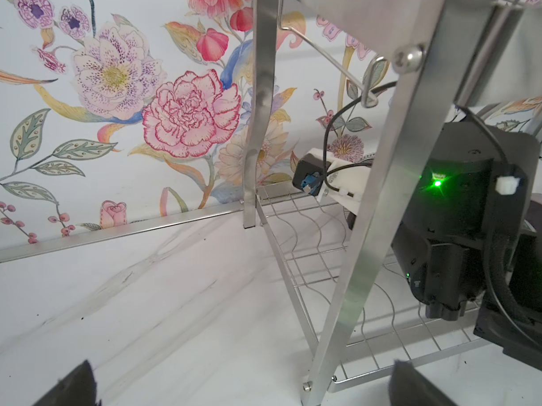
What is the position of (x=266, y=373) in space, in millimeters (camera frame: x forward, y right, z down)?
(357, -7, 193)

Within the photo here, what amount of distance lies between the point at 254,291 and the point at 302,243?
0.374 ft

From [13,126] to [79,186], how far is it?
0.383 ft

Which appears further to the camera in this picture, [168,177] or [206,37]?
[168,177]

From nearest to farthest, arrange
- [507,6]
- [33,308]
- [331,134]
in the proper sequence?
[507,6], [33,308], [331,134]

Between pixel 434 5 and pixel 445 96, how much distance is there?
0.100 ft

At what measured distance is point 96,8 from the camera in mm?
342

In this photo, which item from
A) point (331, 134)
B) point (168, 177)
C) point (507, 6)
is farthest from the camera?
point (331, 134)

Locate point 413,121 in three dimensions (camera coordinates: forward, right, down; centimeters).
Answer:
(11.8, 5.2, -2.8)

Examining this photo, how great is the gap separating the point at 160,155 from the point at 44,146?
0.541 feet

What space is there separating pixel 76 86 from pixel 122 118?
2.66 inches

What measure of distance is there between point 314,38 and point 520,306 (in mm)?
402

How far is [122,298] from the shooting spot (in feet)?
1.348

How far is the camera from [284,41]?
450 millimetres

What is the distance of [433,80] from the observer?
109 millimetres

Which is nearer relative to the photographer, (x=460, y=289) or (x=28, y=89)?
(x=460, y=289)

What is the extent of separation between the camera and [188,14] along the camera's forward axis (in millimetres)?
383

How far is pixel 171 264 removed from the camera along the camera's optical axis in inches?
17.94

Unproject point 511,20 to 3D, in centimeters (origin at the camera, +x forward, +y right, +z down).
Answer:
(10.1, 7.3, -5.2)

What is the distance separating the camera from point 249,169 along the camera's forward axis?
42.8cm

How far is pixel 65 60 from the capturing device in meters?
0.360

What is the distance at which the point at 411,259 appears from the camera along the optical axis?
0.250m
